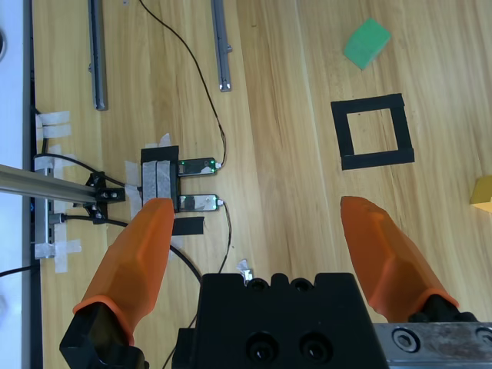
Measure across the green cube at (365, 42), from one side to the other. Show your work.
True span ≈ 4.3 cm
Edges: (354, 33), (378, 53)
Apparent span = sqrt((378 - 354)^2 + (53 - 33)^2) = 31 px
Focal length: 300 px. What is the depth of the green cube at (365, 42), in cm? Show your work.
Distance = focal length * true span / apparent span = 300 * 4.3 / 31 = 41.6 cm
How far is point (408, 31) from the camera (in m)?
0.444
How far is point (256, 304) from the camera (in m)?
0.074
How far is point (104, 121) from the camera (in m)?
0.449
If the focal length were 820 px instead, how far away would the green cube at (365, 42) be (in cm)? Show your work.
Distance = focal length * true span / apparent span = 820 * 4.3 / 31 = 113.7 cm
